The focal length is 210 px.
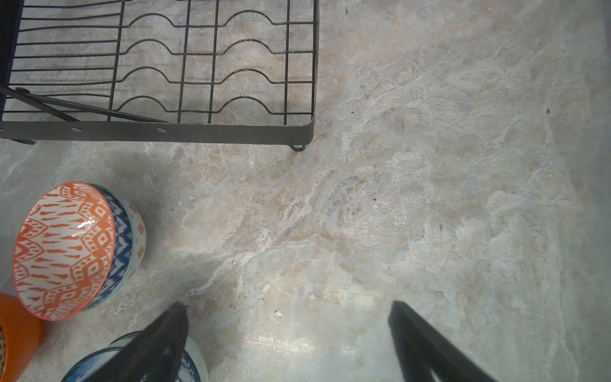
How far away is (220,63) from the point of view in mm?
285

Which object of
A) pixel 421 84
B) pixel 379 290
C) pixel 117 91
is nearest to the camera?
pixel 379 290

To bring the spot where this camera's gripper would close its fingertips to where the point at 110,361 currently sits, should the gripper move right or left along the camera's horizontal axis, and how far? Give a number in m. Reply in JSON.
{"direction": "left", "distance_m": 0.049}

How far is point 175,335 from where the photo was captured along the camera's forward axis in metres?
0.076

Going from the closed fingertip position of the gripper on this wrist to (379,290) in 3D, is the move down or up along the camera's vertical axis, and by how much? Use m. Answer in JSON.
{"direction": "down", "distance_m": 0.056}

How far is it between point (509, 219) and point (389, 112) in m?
0.179

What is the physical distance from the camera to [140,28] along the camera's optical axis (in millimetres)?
298

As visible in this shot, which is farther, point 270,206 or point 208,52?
point 208,52

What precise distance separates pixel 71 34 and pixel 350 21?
15.57 inches

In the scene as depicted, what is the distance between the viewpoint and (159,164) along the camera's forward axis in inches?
11.04

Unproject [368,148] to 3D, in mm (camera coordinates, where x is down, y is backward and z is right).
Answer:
(-49, -265, 94)

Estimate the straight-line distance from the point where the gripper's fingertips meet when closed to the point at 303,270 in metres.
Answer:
0.163

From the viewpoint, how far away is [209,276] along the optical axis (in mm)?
260

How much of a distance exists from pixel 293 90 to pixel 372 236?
0.649 feet

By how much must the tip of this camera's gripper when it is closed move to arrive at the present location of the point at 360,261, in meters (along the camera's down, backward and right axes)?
(0.026, -0.155, 0.079)

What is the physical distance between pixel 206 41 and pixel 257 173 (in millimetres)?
183

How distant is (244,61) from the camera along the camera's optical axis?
0.931ft

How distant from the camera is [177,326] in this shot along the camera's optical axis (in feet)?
0.253

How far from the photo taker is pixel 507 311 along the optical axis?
0.771 feet

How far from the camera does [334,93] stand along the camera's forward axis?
0.902ft

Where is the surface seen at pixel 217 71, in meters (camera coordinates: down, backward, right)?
(-0.149, -0.285, -0.099)

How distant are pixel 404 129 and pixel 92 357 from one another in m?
0.372

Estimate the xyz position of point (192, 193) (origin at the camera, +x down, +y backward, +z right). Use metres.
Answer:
(0.003, -0.274, -0.128)

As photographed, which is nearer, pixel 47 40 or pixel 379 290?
pixel 379 290

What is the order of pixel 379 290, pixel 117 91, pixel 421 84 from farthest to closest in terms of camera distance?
pixel 117 91, pixel 421 84, pixel 379 290

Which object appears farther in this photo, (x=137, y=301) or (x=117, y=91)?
(x=117, y=91)

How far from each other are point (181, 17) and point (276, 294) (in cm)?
36.5
